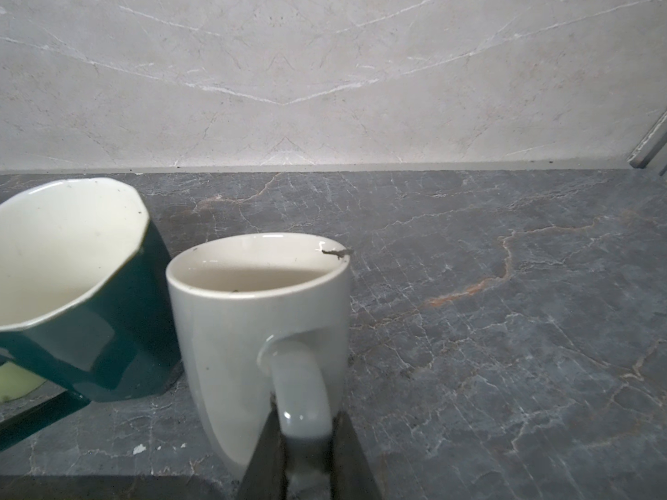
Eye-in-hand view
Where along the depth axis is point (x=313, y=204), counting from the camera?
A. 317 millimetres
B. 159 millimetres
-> A
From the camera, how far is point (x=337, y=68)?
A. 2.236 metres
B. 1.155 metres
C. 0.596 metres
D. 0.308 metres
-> D
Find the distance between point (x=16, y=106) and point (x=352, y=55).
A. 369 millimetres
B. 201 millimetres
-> A
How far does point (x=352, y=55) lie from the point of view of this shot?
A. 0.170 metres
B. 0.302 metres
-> B
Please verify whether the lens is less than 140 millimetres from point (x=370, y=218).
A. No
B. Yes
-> A
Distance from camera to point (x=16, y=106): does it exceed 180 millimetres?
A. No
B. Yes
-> B
